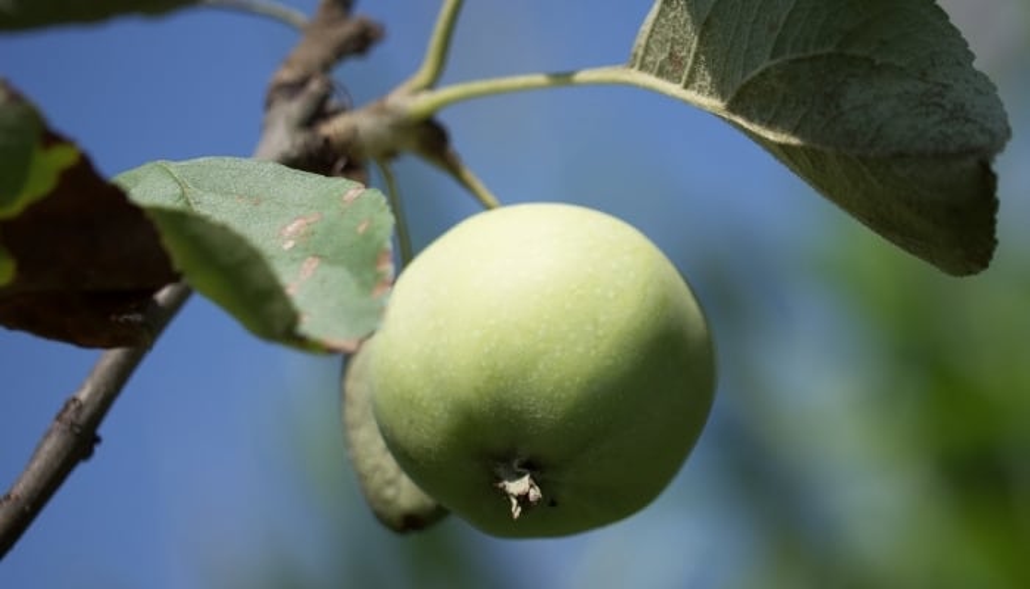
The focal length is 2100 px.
What's the minimum gripper opening that fits around the green apple at x=540, y=371?
roughly 0.059 m
Estimate the camera's range to the green leaf at x=274, y=246.
roughly 0.323 m
What depth would a depth sensor at the camera report for the green apple at x=540, y=371?
roughly 0.371 m
